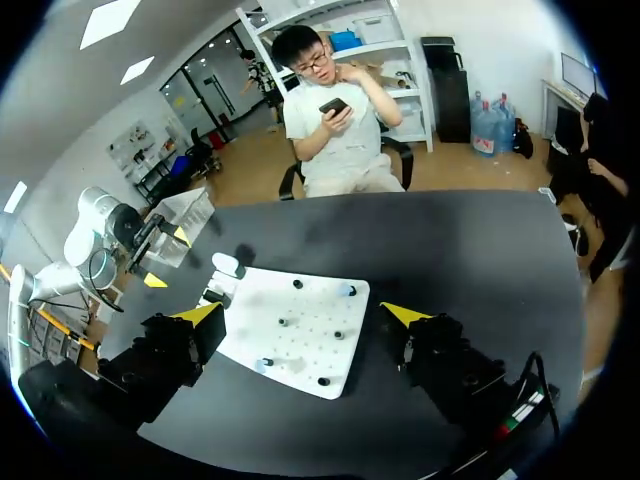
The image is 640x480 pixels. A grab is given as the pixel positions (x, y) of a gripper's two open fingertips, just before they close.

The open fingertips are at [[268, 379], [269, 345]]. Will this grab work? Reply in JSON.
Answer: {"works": true}

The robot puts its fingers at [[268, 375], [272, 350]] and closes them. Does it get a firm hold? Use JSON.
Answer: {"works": true}

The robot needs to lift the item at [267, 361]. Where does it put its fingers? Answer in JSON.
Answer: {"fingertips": [[266, 373], [270, 351]]}

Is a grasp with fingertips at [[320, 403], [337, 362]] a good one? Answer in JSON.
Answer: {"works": true}

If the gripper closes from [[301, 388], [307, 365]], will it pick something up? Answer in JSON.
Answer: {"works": false, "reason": "misses"}

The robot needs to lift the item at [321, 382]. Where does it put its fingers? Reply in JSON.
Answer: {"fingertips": [[322, 393], [328, 369]]}

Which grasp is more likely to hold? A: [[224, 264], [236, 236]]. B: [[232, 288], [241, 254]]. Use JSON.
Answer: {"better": "B", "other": "finger_hits_object"}

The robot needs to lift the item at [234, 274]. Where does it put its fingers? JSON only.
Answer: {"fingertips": [[222, 282], [243, 257]]}

